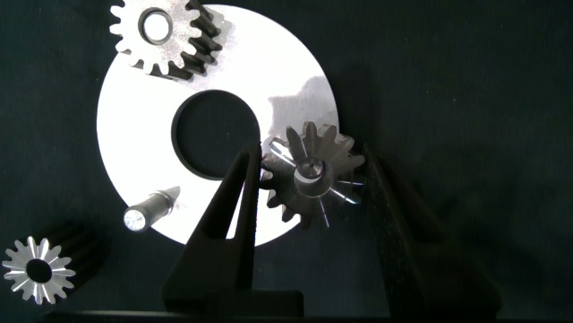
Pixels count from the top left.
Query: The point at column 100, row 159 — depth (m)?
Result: The depth is 0.173 meters.
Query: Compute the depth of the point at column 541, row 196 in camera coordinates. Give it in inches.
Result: 6.7 inches from the camera.
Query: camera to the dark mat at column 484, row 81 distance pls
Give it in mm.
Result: Its depth is about 158 millimeters.
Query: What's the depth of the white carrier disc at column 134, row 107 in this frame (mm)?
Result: Maybe 158 millimeters.
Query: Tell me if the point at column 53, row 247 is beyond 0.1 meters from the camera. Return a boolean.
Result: true
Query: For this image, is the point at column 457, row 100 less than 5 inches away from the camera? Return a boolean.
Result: false
